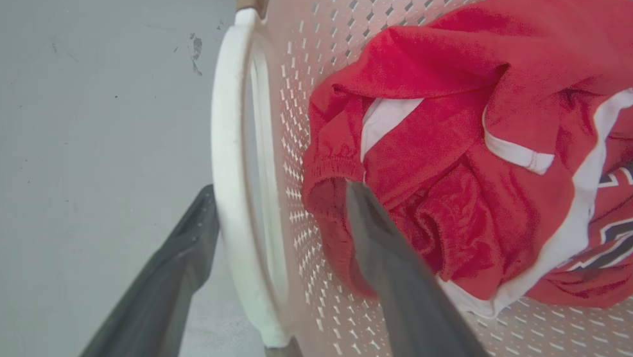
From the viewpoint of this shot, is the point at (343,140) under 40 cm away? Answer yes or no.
yes

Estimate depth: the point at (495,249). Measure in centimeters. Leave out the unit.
20.7

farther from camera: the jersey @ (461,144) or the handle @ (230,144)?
jersey

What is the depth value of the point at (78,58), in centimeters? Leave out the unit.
29.5

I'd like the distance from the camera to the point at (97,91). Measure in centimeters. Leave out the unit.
29.1

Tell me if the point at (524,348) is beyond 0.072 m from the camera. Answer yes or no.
yes

